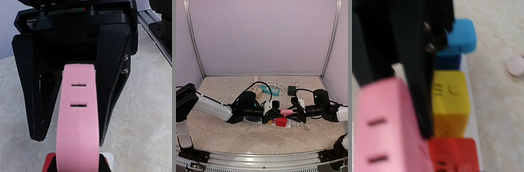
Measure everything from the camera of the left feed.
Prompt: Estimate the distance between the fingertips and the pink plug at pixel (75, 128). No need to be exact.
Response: Around 4 cm

